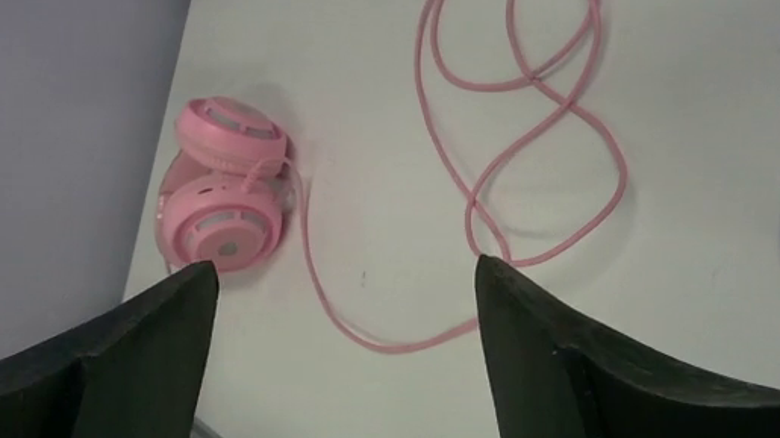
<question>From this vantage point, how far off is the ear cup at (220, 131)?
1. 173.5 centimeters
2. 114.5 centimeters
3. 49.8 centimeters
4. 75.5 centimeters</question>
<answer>3</answer>
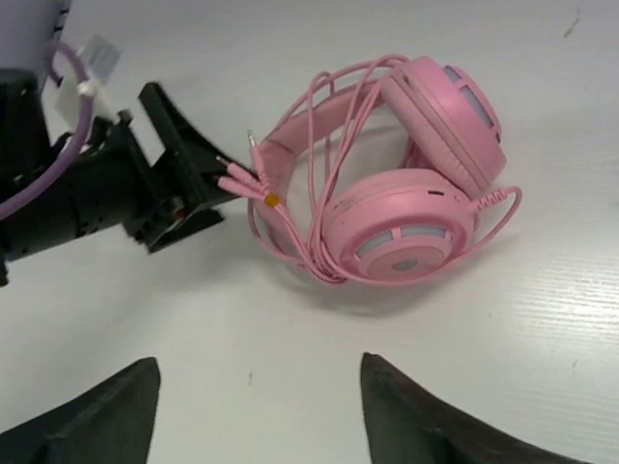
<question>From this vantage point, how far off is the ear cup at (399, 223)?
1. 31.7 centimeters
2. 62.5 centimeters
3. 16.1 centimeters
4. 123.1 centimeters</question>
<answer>1</answer>
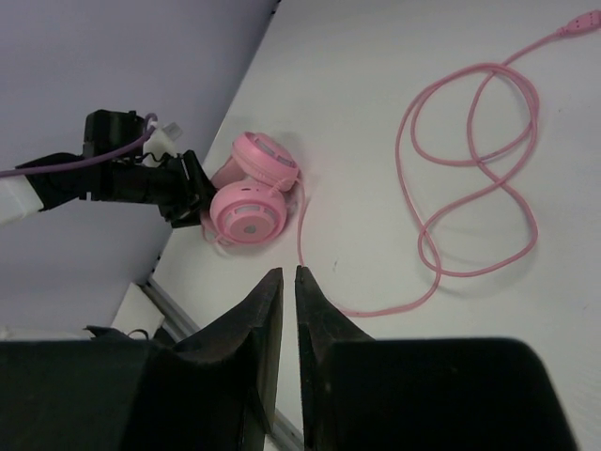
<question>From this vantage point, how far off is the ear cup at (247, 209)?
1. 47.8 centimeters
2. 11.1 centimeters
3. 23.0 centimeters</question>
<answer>1</answer>
